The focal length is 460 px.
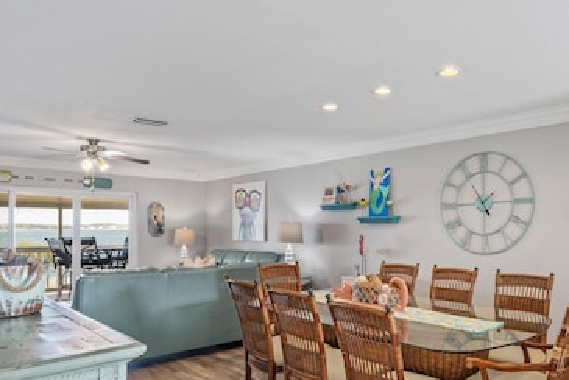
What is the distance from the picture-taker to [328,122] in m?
4.55

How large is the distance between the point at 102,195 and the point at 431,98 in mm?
6316

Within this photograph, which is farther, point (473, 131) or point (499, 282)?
point (473, 131)

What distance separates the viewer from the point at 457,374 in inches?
101

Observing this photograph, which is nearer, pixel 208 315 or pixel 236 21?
pixel 236 21

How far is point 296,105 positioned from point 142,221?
5.34m

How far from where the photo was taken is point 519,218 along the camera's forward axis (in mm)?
3914

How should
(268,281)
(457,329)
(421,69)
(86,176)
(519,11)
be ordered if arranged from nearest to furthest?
(519,11)
(457,329)
(421,69)
(268,281)
(86,176)

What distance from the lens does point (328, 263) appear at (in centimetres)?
619

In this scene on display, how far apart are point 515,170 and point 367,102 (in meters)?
1.55

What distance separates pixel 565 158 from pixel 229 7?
3.02 m

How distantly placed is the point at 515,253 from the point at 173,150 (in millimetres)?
4504

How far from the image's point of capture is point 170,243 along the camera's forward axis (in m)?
8.79

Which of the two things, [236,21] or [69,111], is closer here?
[236,21]

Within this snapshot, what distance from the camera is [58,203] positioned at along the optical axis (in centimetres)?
813

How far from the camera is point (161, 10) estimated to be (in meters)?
2.41

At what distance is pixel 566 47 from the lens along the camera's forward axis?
245 cm

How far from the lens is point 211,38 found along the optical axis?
2.71 metres

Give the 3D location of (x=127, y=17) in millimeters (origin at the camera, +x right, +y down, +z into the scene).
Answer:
(-751, -846, 2527)

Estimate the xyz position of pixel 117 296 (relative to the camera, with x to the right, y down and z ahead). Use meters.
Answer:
(-1.44, 0.96, 4.35)

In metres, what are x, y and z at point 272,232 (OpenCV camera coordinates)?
(-0.15, 0.69, 7.34)

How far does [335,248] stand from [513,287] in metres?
3.07

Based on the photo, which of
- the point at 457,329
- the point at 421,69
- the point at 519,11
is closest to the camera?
the point at 519,11
